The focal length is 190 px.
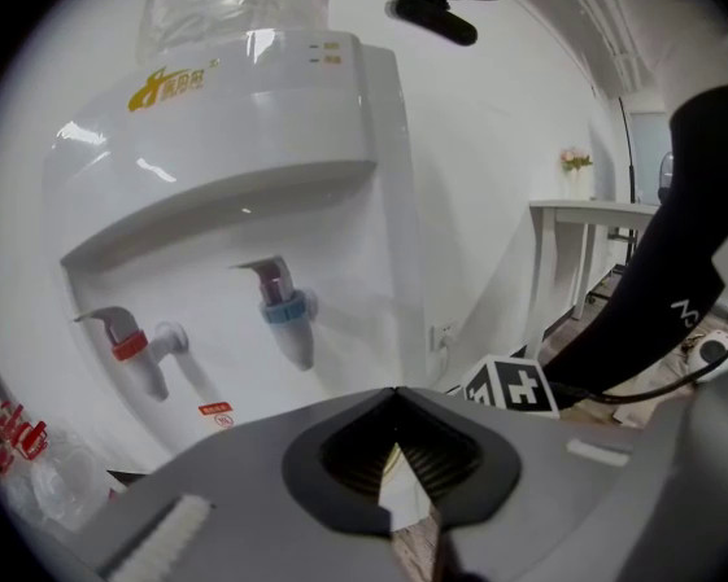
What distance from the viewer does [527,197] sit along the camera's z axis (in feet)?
1.699

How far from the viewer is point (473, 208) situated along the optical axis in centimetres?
46.1

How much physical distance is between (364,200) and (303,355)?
0.098m

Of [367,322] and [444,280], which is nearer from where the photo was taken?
[367,322]

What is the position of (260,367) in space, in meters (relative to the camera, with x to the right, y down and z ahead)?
(-0.086, 0.062, 0.146)

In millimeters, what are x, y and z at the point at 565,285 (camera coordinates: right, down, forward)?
(1136, -37, 774)

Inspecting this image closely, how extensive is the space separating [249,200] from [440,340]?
1.856 feet

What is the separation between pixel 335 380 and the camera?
16.8 centimetres

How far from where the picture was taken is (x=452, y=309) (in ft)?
1.735

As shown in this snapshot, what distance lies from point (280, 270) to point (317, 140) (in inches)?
2.72

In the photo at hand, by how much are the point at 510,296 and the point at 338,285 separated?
2.404ft

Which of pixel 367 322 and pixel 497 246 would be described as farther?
pixel 497 246

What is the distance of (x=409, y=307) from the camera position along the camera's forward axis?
137 millimetres

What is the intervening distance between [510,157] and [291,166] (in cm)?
72.4

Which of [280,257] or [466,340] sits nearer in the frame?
[280,257]

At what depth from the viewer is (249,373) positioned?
145 millimetres

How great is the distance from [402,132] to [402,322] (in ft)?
0.418

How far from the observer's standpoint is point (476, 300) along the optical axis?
0.553 meters

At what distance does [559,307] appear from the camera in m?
0.813

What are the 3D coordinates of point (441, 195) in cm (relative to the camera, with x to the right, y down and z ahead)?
(18.5, -23.7, 42.5)

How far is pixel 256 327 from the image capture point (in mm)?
137

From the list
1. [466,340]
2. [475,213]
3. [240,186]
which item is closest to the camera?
[240,186]

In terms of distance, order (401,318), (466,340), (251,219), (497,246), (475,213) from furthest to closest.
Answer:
(466,340), (497,246), (475,213), (401,318), (251,219)
